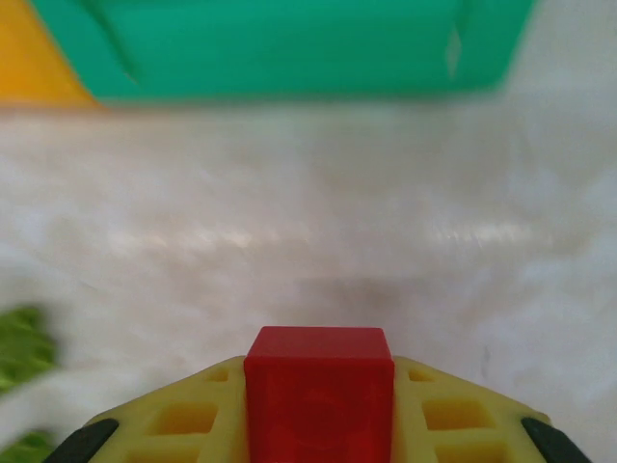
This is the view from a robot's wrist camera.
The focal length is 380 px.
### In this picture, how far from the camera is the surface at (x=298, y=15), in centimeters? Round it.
9

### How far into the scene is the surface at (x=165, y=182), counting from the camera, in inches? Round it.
6

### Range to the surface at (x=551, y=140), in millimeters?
127

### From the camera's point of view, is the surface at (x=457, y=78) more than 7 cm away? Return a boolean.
true

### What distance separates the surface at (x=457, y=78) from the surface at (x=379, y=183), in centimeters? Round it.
5

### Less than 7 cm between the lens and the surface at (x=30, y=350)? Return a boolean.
false

